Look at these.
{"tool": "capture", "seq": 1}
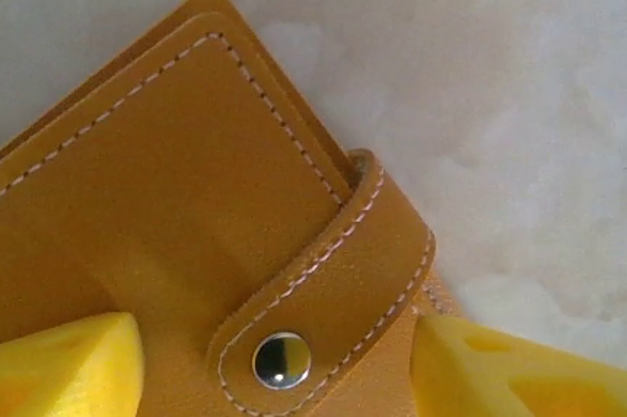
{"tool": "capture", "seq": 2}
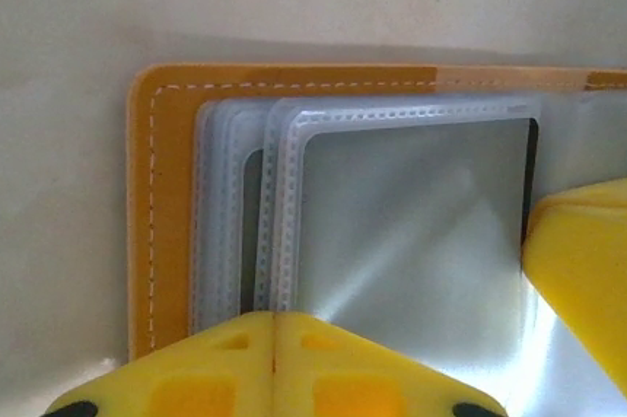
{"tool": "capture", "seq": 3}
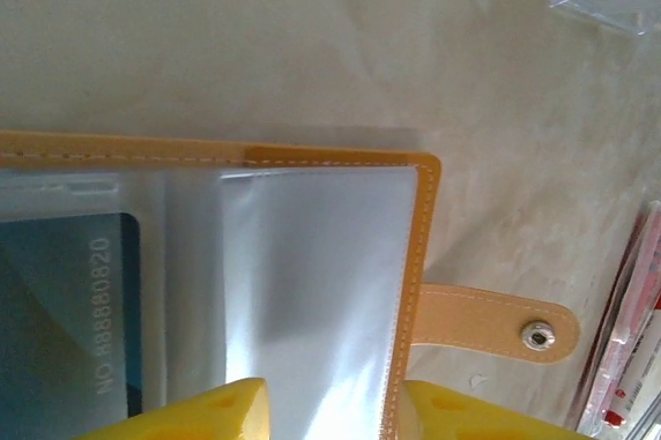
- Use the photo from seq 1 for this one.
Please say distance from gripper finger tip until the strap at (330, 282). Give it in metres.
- 0.015 m.
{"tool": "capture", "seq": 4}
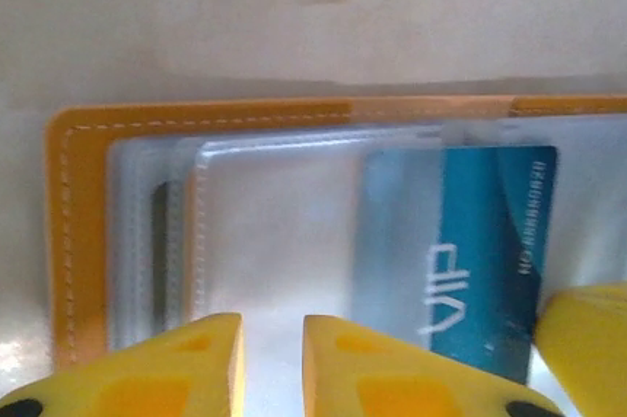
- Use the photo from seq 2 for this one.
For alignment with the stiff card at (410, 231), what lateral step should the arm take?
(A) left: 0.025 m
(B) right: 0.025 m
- (B) right: 0.025 m
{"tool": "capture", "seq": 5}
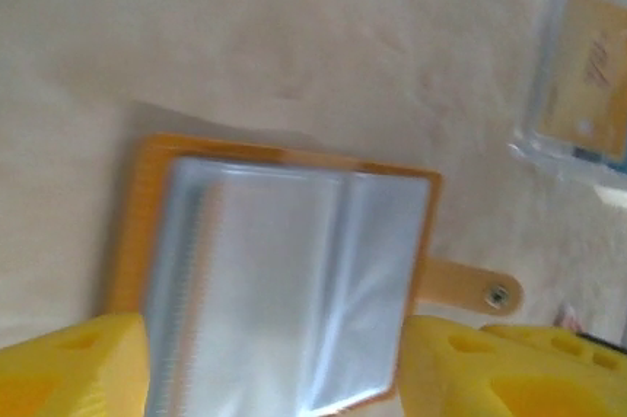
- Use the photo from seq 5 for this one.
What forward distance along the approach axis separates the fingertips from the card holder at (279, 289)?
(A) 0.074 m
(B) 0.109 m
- (A) 0.074 m
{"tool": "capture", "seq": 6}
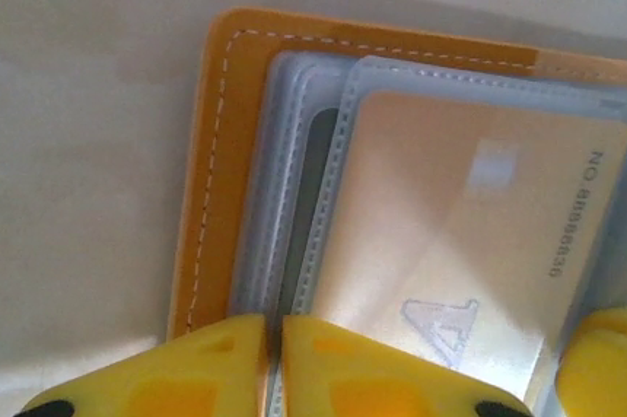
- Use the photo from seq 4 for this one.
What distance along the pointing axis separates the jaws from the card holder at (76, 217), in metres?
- 0.010 m.
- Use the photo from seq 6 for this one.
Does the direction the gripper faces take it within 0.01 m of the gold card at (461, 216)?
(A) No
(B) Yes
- (A) No
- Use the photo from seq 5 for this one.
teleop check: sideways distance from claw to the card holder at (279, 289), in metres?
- Right: 0.002 m.
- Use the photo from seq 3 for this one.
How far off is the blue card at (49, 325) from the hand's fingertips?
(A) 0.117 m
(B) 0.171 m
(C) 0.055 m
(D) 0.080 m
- (C) 0.055 m
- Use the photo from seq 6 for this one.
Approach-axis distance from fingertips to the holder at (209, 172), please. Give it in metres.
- 0.006 m.
